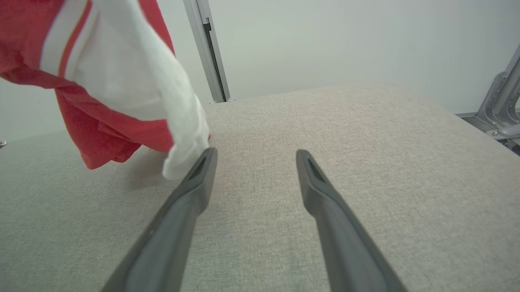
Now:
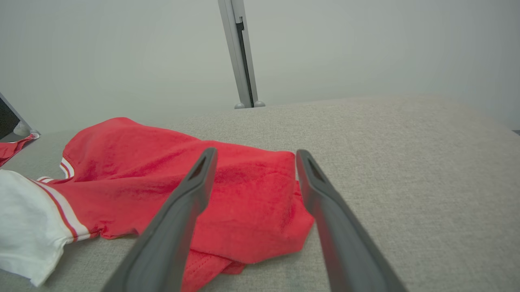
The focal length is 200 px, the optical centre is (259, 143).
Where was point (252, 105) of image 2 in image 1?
[223, 101]
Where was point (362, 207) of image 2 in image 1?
hidden
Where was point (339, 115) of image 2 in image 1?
[296, 103]
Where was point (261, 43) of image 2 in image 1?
[229, 42]
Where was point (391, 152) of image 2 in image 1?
[336, 130]
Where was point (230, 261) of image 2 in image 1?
hidden
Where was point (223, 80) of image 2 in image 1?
[195, 79]
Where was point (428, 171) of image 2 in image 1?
[364, 142]
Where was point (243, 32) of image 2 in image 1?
[211, 32]
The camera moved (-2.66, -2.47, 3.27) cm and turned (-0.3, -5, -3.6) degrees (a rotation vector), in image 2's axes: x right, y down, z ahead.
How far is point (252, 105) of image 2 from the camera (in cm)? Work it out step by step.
Match in image 1: (223, 101)
Lens distortion: small
Without the rotation = (223, 101) rotated by (0.3, 5, 3.6) degrees = (243, 99)
Parallax in x = 243 - 252 = -9 px, too small to triangulate
Depth ~ 73.4 cm
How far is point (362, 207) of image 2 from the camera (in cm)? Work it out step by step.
Match in image 1: hidden, so can't triangulate
Depth ~ 18.9 cm
